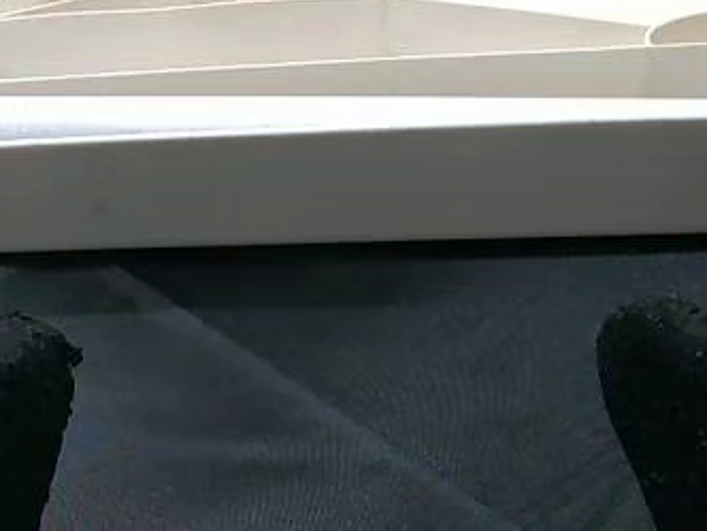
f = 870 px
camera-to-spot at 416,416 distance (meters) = 0.176
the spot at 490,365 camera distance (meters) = 0.187
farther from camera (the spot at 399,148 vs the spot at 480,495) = spot at 399,148
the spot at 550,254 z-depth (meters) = 0.219
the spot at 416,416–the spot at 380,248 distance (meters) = 0.061
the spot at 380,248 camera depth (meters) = 0.226
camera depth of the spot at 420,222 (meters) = 0.218
